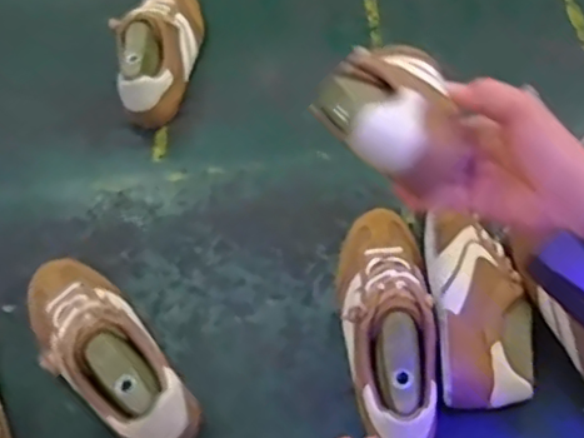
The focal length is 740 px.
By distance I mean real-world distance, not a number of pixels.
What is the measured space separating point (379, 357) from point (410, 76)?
0.752 feet

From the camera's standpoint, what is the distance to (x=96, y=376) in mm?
634

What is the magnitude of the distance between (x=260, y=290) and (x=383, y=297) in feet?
0.520

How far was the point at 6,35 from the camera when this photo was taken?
1.049 m

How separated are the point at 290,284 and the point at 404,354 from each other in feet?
0.599

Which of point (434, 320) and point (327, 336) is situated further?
point (327, 336)

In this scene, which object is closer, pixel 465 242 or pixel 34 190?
pixel 465 242

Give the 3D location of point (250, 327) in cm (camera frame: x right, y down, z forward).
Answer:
(-3.8, 10.4, 72.2)

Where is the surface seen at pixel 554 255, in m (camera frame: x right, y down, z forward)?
(0.148, 0.021, 0.401)

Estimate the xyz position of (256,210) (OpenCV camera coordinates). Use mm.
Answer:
(-36, -9, 804)

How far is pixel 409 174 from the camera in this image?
475mm

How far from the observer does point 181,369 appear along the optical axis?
709 mm

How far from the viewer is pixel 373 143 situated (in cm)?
46.6

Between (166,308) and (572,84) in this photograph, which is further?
(572,84)

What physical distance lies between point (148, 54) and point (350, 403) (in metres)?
0.473

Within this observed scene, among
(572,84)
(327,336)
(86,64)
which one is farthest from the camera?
(86,64)

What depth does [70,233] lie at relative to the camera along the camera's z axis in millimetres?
828

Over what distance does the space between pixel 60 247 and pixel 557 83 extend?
60.3 centimetres

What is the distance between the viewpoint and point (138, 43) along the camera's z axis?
87.8 centimetres

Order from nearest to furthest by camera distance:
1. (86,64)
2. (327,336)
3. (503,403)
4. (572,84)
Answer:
(503,403)
(327,336)
(572,84)
(86,64)

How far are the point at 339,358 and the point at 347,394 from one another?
40mm

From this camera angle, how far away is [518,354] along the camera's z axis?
61.6 cm

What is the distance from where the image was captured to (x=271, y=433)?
0.637 metres
